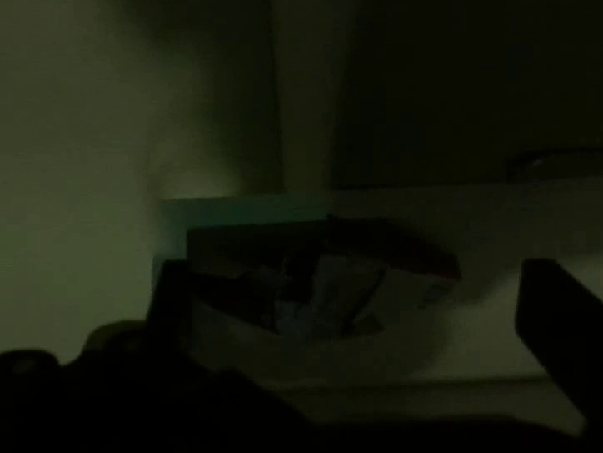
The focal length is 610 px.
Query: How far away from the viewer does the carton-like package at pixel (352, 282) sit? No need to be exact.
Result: 24 centimeters.
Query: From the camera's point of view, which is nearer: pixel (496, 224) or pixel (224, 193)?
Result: Pixel (224, 193).
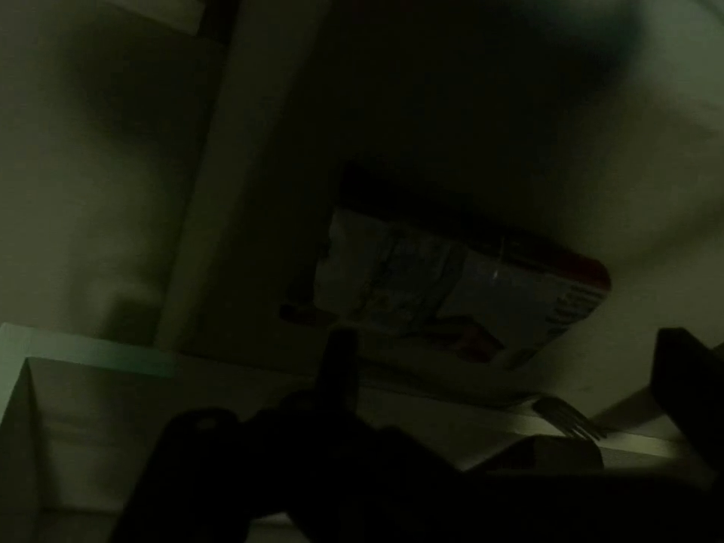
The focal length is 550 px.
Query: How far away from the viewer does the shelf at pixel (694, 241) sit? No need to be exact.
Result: 19 centimeters.
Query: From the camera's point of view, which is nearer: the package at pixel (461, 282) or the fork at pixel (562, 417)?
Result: The package.
